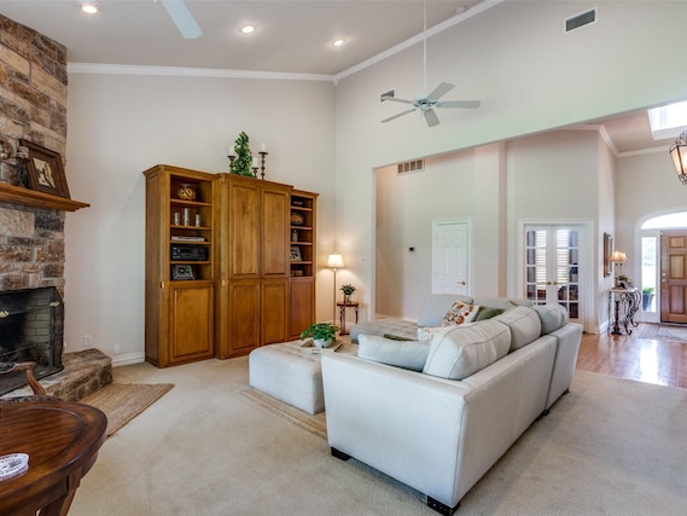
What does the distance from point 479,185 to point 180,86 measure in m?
4.98

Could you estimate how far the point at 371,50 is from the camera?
548cm

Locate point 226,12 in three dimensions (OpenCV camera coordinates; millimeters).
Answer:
(-1210, -2527, 3838)

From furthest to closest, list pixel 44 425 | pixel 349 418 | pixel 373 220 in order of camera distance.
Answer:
pixel 373 220 → pixel 349 418 → pixel 44 425

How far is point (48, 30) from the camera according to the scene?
142 inches

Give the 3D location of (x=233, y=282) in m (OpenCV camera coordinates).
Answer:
(-1.40, 0.31, 4.73)

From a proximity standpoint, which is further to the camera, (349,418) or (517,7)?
(517,7)

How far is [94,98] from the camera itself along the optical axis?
4.30m

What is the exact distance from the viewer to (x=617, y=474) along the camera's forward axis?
91.7 inches

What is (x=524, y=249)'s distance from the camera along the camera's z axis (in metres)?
6.75

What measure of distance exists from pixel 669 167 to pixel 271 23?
7.86 m

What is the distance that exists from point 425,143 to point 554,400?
135 inches

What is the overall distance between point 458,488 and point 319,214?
4966 mm

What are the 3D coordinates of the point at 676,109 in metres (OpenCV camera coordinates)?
(5.92, -2.64, 6.79)

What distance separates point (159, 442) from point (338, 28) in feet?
15.6

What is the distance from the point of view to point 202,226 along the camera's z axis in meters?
4.84

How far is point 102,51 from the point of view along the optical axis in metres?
4.06

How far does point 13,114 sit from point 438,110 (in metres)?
4.58

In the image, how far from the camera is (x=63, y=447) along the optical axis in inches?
47.4

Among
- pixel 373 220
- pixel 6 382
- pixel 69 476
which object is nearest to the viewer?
pixel 69 476

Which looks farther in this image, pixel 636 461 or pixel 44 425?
pixel 636 461

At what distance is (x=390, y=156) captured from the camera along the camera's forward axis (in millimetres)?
5638
